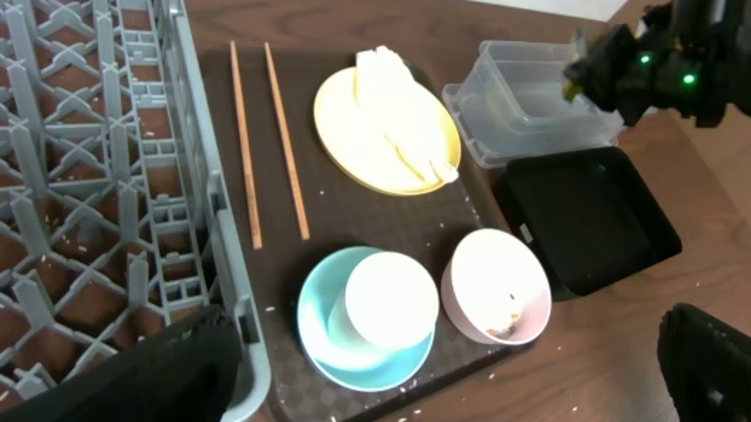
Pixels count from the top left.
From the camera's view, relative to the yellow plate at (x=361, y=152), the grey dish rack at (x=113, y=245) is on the left.
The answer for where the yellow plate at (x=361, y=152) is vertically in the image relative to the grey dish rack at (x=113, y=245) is up.
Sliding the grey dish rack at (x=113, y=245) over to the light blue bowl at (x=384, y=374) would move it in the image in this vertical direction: down.
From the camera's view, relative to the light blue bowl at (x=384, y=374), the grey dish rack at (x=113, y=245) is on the left.
